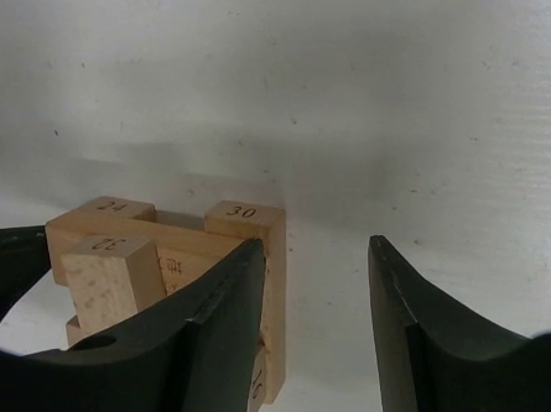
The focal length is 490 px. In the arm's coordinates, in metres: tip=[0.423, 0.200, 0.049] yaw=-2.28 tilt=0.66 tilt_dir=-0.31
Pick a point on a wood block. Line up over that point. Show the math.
Wood block: pixel (114, 280)
Spot straight below the gripper: (334, 225)
Offset right in the image ≈ -0.055 m
Offset up in the image ≈ -0.006 m
Image right, in the arm's axes = (cos(yaw), sin(yaw)) = (cos(-2.28), sin(-2.28)) = (-0.651, -0.759)
Image up, in the arm's axes = (-sin(yaw), cos(yaw)) = (0.759, -0.651)
Move = offset right * image right + offset up * image up = -0.055 * (-0.651, -0.759) + (-0.006) * (0.759, -0.651) = (0.031, 0.046) m
Target = tip + move = (0.423, 0.200) + (0.031, 0.046) = (0.454, 0.246) m
Length of the move = sqrt(0.031^2 + 0.046^2) = 0.055 m
Lined up to begin with (within 0.02 m)? 0.055 >= 0.02, so no
